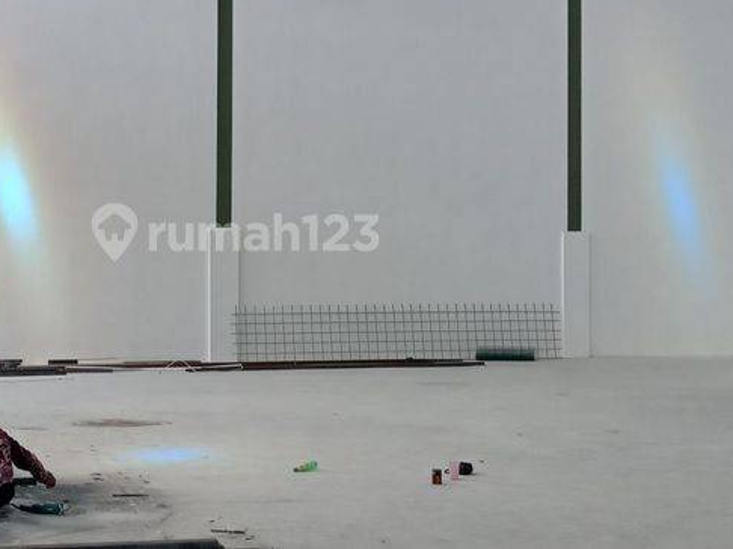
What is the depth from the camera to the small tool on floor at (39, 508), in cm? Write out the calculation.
Edges: (14, 507), (67, 507)
Physical size across the line of sight: about 28.7 cm
Size in the image = 67 - 14 = 53 px
Focal length: about 1210 px
Depth = focal length * physical size / size in the image = 1210 * 28.7 / 53 = 655.2 cm
